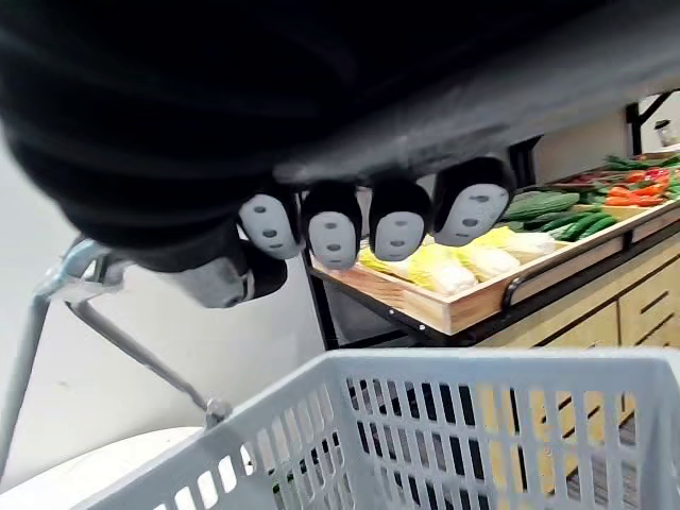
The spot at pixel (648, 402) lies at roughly 7.1 inches from the camera.
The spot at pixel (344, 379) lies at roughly 11.3 inches from the camera.
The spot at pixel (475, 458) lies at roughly 9.7 inches from the camera.
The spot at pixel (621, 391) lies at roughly 7.4 inches from the camera.
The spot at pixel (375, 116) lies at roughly 2.5 inches from the camera.
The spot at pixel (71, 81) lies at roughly 1.9 inches from the camera.
